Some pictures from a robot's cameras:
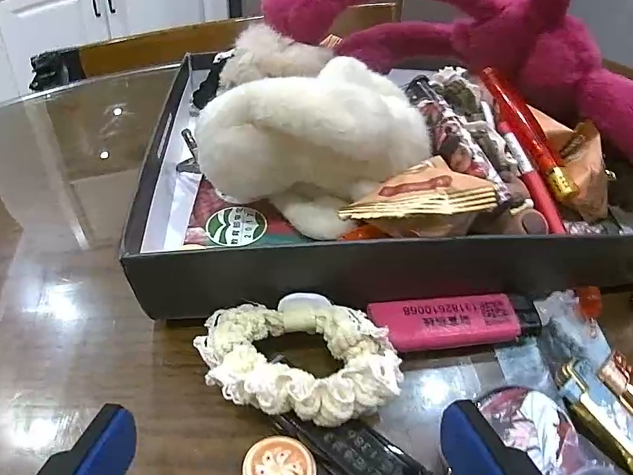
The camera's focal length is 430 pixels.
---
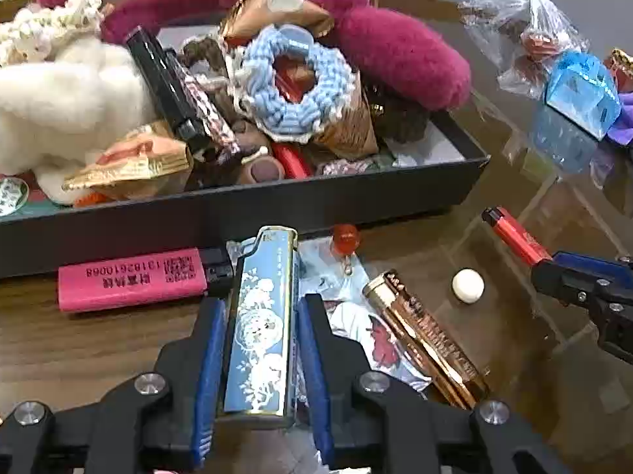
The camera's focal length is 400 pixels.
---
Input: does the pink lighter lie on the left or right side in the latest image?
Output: left
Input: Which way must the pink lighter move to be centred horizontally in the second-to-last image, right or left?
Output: left
